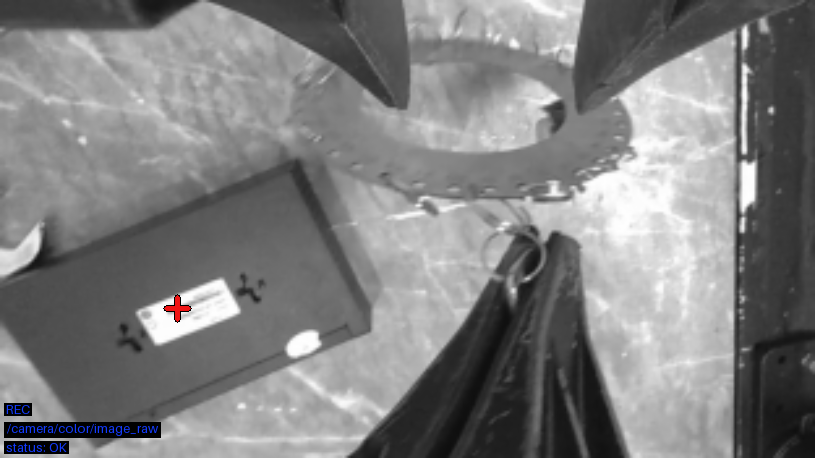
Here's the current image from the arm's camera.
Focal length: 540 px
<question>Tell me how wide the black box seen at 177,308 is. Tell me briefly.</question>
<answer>Best guess: 10.1 centimeters.</answer>
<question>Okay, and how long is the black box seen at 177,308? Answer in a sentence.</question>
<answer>That's around 15.9 centimeters.</answer>
